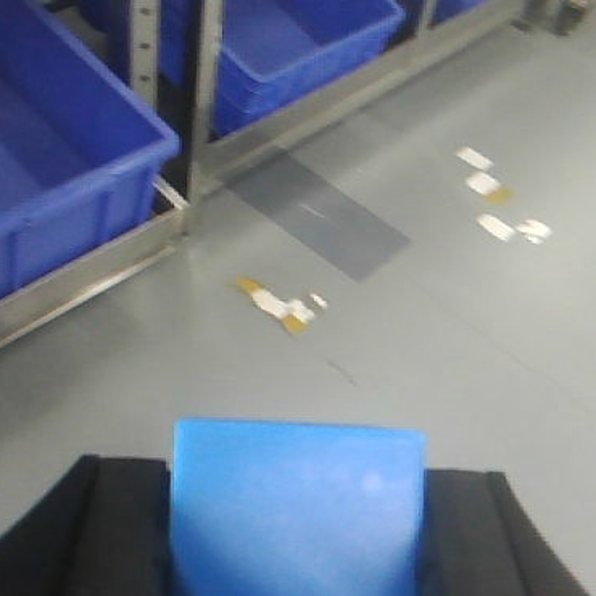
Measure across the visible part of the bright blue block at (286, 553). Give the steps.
Physical size ≈ 3.1 cm
Edge pixels: (175, 551), (415, 557)
Size in the image = sqrt((415 - 175)^2 + (557 - 551)^2) = 240 px
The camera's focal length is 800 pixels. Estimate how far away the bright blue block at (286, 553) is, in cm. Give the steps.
Depth = focal length * physical size / size in the image = 800 * 3.1 / 240 = 10.3 cm
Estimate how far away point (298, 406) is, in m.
1.210
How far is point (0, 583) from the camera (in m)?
0.081
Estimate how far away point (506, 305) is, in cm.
127.7
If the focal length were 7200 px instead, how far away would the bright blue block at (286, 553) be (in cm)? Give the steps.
Depth = focal length * physical size / size in the image = 7200 * 3.1 / 240 = 93.0 cm
